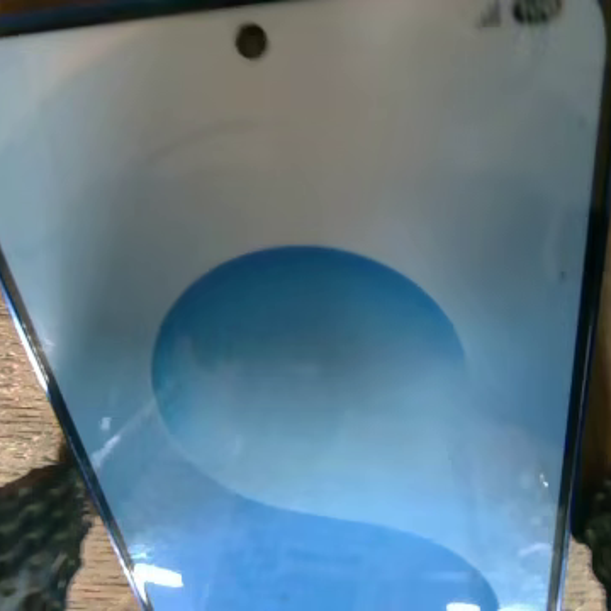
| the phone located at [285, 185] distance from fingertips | 0.057 m |
